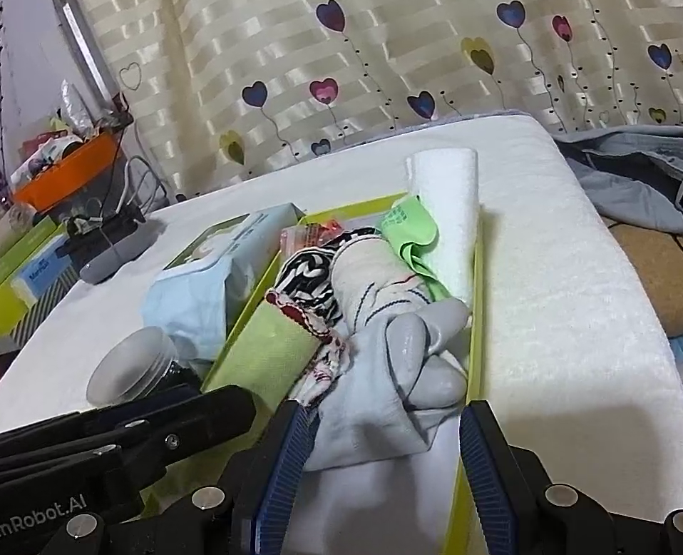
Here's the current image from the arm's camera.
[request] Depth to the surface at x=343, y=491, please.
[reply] 18.7 centimeters
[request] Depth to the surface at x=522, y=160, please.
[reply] 39.2 centimeters
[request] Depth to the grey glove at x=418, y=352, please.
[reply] 17.6 centimeters
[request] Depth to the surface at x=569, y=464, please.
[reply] 15.4 centimeters
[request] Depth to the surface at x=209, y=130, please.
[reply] 77.6 centimeters
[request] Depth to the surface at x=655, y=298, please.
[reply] 43.9 centimeters
